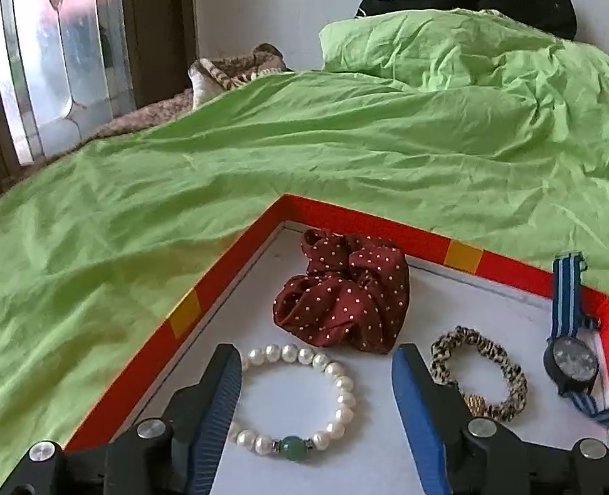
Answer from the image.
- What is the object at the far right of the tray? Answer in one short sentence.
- It is a wristwatch with a striped strap.
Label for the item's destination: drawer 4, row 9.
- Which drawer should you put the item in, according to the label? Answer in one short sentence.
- The item should go in drawer 4.
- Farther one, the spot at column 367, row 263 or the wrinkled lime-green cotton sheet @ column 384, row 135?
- the wrinkled lime-green cotton sheet @ column 384, row 135
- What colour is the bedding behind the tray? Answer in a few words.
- Bright lime green.
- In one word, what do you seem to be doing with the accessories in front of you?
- Grasping
